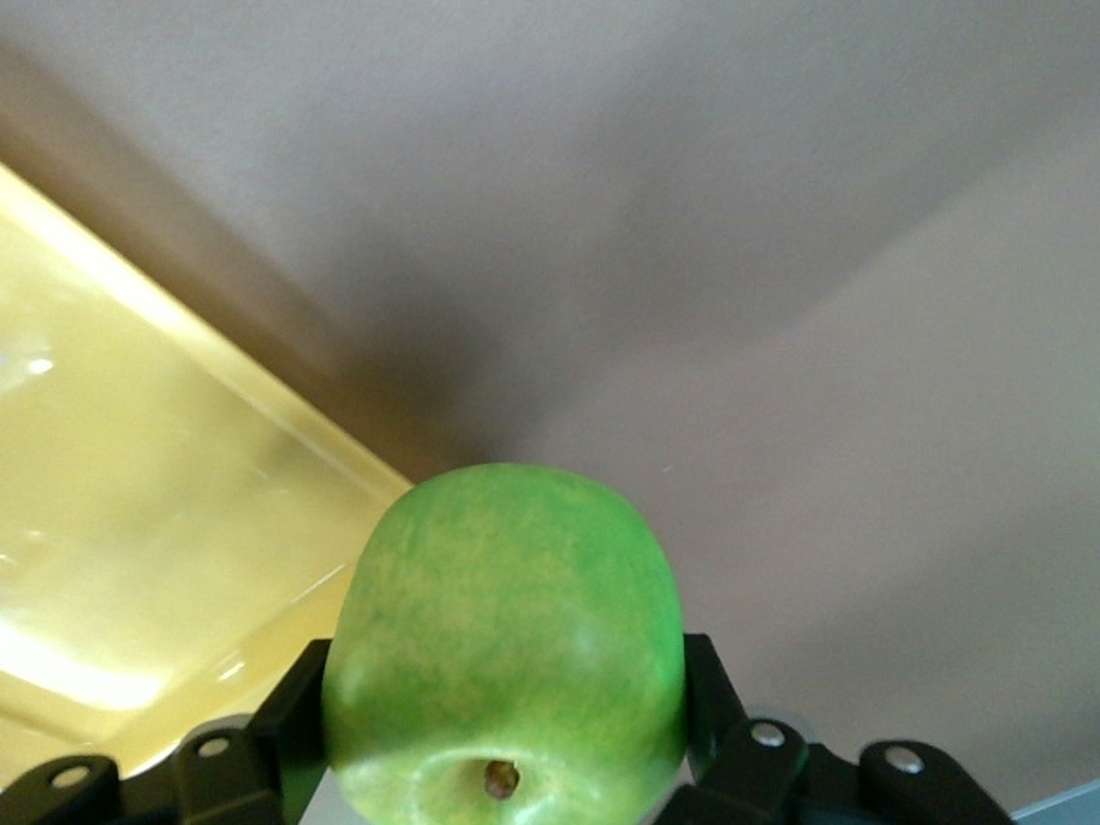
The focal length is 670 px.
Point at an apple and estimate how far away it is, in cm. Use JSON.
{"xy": [502, 688], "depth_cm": 10.9}
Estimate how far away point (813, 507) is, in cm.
32.5
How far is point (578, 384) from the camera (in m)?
0.276
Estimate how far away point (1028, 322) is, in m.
0.273
